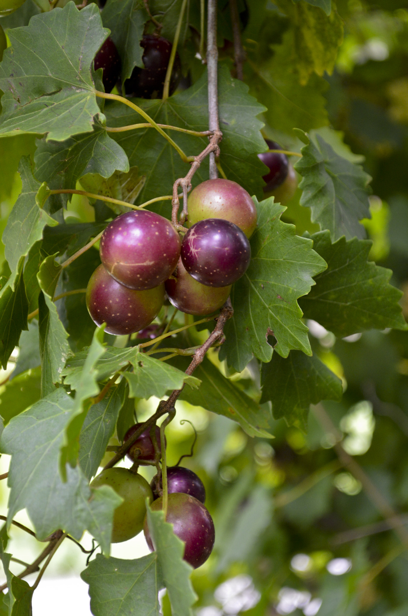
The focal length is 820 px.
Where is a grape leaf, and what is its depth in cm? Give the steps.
Pixel: (271, 292)
Endpoints: (241, 369), (285, 208)
Span in the image = sqrt((285 - 241)^2 + (369 - 208)^2) = 167 px
True span ≈ 5.5 cm
Depth = focal length * true span / span in the image = 820 * 5.5 / 167 = 27.0 cm
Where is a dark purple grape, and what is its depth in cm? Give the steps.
Pixel: (140, 249)
Endpoints: (99, 249), (179, 248)
Span in the image = sqrt((179 - 99)^2 + (249 - 248)^2) = 80 px
True span ≈ 2.4 cm
Depth = focal length * true span / span in the image = 820 * 2.4 / 80 = 24.6 cm
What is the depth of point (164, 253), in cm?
24.5
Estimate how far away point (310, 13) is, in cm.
34.7
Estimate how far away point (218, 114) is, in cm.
30.0
